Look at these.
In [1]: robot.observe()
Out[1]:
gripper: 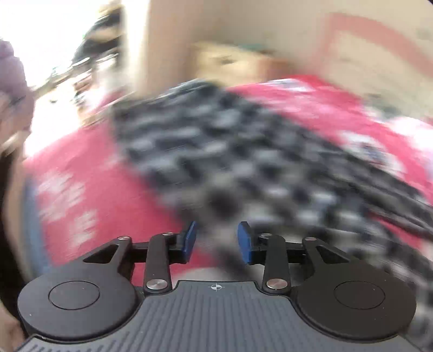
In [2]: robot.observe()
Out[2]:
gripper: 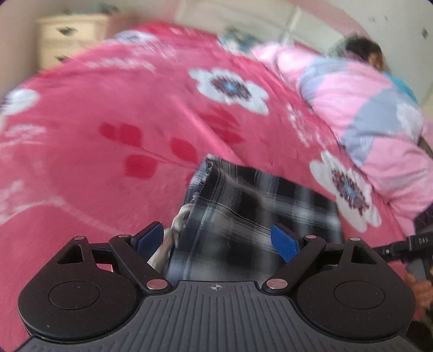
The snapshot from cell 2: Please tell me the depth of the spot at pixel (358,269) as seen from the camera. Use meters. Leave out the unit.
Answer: 0.060
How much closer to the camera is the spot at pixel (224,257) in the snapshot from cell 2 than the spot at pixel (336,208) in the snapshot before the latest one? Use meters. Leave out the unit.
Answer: 0.096
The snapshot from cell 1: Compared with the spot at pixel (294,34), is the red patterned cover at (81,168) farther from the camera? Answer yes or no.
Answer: No.
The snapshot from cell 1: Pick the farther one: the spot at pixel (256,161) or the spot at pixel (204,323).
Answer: spot at pixel (256,161)
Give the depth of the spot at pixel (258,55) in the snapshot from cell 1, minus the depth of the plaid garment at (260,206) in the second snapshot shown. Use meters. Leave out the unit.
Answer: 0.711
